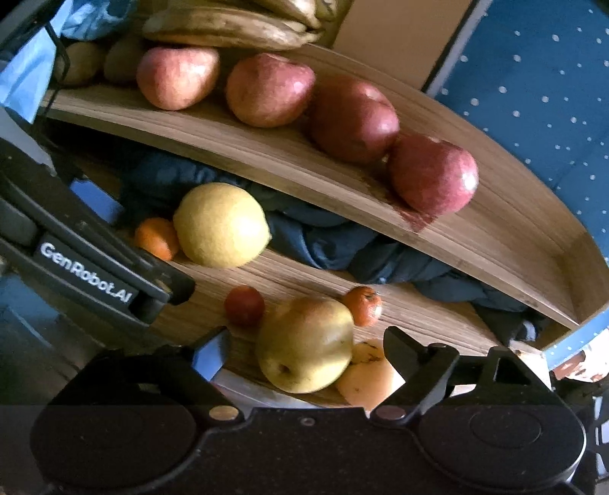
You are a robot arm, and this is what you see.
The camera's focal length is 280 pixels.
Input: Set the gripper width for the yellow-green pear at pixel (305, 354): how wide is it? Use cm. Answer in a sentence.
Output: Width-wise, the yellow-green pear at pixel (305, 354) comes in at 5.2 cm.
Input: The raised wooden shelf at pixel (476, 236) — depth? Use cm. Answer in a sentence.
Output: The raised wooden shelf at pixel (476, 236) sits 22.0 cm from the camera.
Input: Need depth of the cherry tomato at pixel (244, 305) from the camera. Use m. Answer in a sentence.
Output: In this image, the depth of the cherry tomato at pixel (244, 305) is roughly 0.168 m.
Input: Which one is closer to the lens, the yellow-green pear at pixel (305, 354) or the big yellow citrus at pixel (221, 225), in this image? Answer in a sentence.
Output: Of the yellow-green pear at pixel (305, 354) and the big yellow citrus at pixel (221, 225), the shallower in depth is the yellow-green pear.
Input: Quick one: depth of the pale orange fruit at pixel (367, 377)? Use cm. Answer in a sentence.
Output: Along the camera's viewing axis, the pale orange fruit at pixel (367, 377) is 15.0 cm out.
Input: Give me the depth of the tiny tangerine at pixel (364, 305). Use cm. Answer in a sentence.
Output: The tiny tangerine at pixel (364, 305) appears at a camera distance of 19.4 cm.
